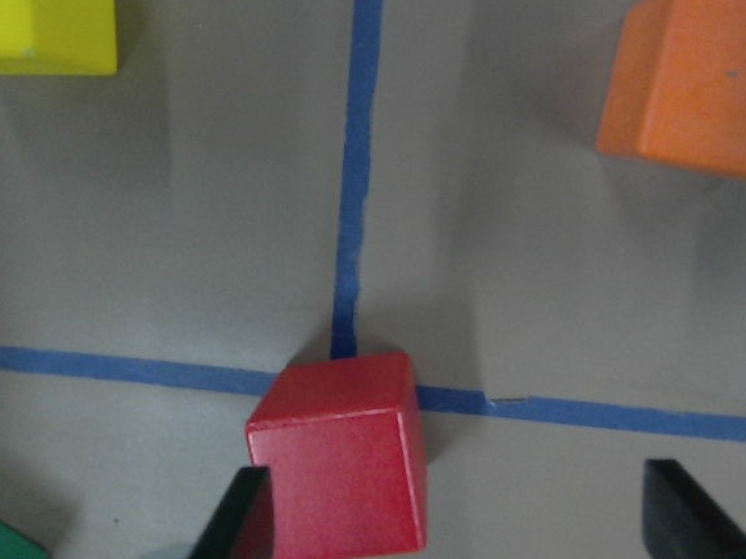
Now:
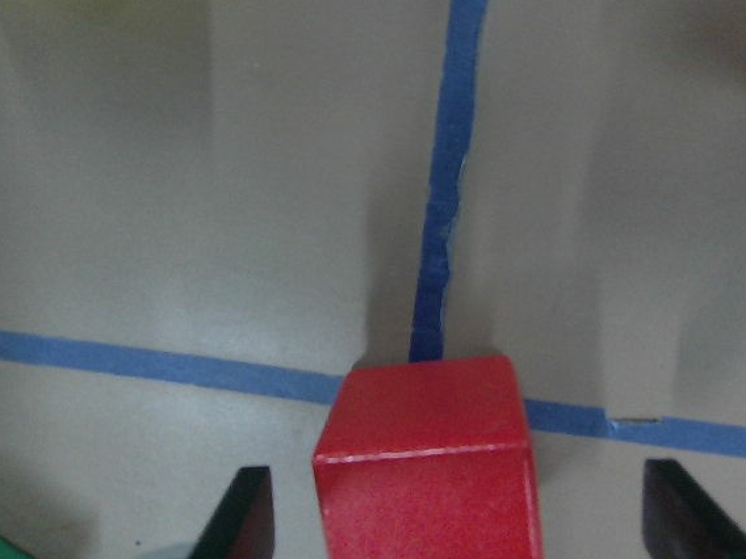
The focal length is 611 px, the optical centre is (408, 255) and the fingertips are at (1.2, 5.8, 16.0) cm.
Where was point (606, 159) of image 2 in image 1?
[470, 199]
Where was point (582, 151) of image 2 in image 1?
[452, 193]
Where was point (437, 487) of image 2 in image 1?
[337, 445]
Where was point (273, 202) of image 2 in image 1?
[220, 238]
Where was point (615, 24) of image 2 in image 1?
[469, 99]
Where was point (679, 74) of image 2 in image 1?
[518, 135]
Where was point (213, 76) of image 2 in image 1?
[171, 143]
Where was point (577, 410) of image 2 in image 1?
[462, 393]
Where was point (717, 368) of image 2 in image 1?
[566, 356]
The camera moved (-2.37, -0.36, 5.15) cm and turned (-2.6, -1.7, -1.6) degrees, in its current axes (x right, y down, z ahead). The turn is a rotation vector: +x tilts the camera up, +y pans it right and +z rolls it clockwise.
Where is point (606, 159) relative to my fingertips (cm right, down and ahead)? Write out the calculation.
In image 1: (470, 199)
Lens distortion: small
Without the rotation = (470, 199) rotated by (2.6, 1.7, 1.6) degrees = (491, 173)
Shift in x = 491 − 606 = -115 px
Pixels from centre = 491 − 408 = 83 px
Depth = (focal length × move right − pixels from centre × move ahead) / shift = (611 × (-2.37) − 83 × 5.15) / (-115) = (-1448.07 − 427.45) / (-115) = -1875.52 / (-115) = 16.3 cm
Right of the camera = (x − centre x) × depth / focal length = (606 − 408) × 16.3 / 611 = 5.3 cm
Down from the camera = (y − centre y) × depth / focal length = (159 − 255) × 16.3 / 611 = -2.6 cm
From the fingertips = (right, down, depth) − fingertips = (5.3, -2.6, 16.3) − (1.2, 5.8, 16.0) = (4.1, -8.4, 0.3) cm
Between the fingers? no
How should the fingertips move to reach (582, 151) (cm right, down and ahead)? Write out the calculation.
In image 1: (452, 193)
Lens distortion: small
Without the rotation = (452, 193) rotated by (2.6, 1.7, 1.6) degrees = (473, 166)
Shift in x = 473 − 582 = -109 px
Pixels from centre = 473 − 408 = 65 px
Depth = (focal length × move right − pixels from centre × move ahead) / shift = (611 × (-2.37) − 65 × 5.15) / (-109) = (-1448.07 − 334.75) / (-109) = -1782.82 / (-109) = 16.4 cm
Right of the camera = (x − centre x) × depth / focal length = (582 − 408) × 16.4 / 611 = 4.7 cm
Down from the camera = (y − centre y) × depth / focal length = (151 − 255) × 16.4 / 611 = -2.8 cm
From the fingertips = (right, down, depth) − fingertips = (4.7, -2.8, 16.4) − (1.2, 5.8, 16.0) = (3.5, -8.6, 0.4) cm
Between the fingers? no
